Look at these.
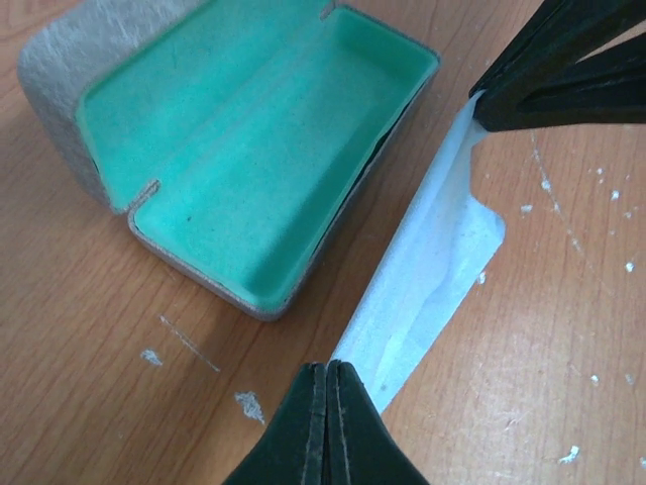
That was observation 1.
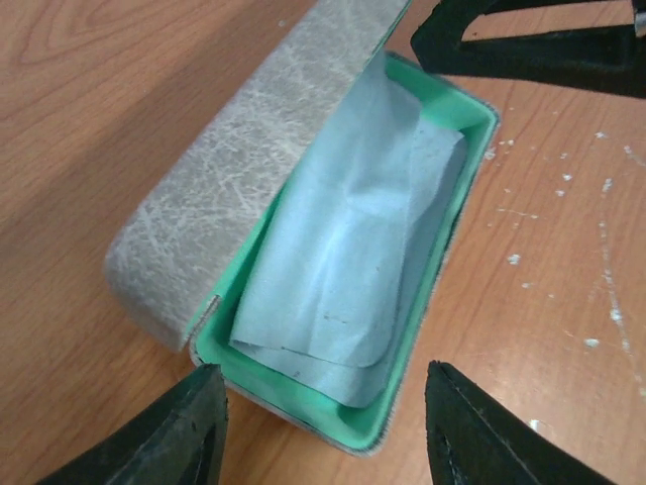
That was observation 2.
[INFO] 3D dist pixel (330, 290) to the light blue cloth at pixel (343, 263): 0.012 meters
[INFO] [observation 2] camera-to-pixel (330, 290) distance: 0.145 meters
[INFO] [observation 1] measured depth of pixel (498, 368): 0.157 meters
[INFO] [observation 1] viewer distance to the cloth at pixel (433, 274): 0.157 meters
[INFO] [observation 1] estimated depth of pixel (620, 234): 0.195 meters
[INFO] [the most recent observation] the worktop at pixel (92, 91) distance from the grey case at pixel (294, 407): 0.147 meters
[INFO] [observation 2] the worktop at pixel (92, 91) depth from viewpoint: 0.161 meters
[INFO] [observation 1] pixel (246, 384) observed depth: 0.139 meters
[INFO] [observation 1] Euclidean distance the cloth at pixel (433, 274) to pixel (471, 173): 0.068 meters
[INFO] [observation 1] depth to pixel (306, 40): 0.196 meters
